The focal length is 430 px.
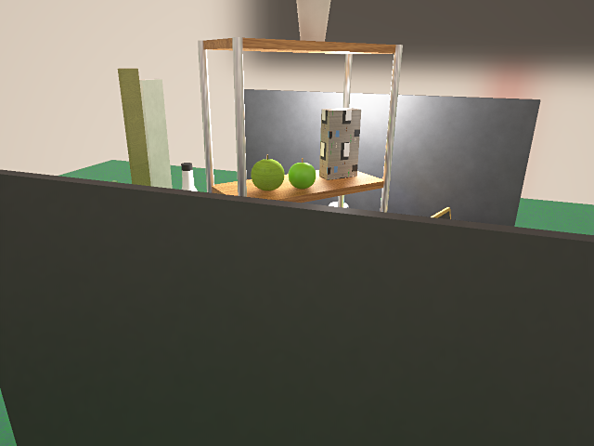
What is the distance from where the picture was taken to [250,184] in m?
0.955

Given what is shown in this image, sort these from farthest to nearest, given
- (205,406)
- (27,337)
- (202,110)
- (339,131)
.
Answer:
(339,131), (202,110), (27,337), (205,406)

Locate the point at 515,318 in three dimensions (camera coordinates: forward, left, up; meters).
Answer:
(0.451, -0.231, -0.101)

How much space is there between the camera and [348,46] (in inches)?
32.84

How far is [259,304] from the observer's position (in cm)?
54.7

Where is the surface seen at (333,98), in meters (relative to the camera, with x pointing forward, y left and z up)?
(1.501, -0.129, 0.436)

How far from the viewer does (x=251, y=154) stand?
1667 millimetres

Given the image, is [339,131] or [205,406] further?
[339,131]

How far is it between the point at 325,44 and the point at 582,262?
23.09 inches

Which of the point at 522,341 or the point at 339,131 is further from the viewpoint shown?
the point at 339,131

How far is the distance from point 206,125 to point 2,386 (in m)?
0.624

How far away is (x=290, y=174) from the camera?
35.61 inches

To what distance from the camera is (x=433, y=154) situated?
1.462m

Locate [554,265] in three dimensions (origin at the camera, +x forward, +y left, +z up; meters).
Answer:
(0.422, -0.255, -0.042)

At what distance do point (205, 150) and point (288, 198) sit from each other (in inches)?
8.29

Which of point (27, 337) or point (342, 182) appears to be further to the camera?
point (342, 182)

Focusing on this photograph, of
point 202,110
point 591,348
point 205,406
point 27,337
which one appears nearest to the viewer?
point 591,348

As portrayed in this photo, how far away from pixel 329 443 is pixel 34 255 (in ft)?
1.682

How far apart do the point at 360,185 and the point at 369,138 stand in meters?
0.596

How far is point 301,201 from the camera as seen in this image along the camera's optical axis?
88.7cm

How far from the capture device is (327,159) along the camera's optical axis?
983 mm

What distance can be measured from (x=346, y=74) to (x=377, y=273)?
2.304ft

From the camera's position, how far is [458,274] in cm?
45.4
